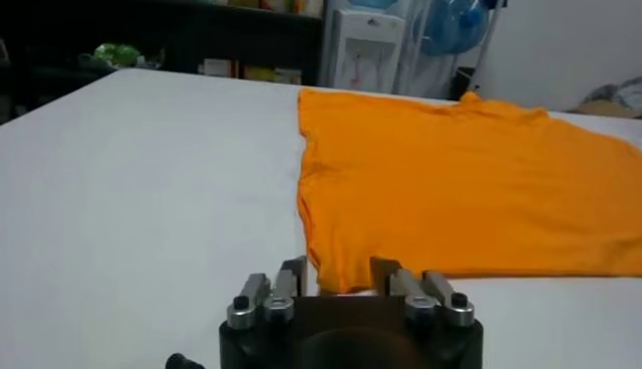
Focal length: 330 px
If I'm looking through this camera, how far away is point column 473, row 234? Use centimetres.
Maybe 28.3 centimetres.
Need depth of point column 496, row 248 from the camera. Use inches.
About 10.6 inches.
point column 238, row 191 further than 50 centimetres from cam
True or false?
false
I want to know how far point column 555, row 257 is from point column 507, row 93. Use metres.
2.163 metres
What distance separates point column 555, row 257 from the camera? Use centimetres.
Point column 555, row 257 sits about 26.8 centimetres away.
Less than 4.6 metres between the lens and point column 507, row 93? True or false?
true
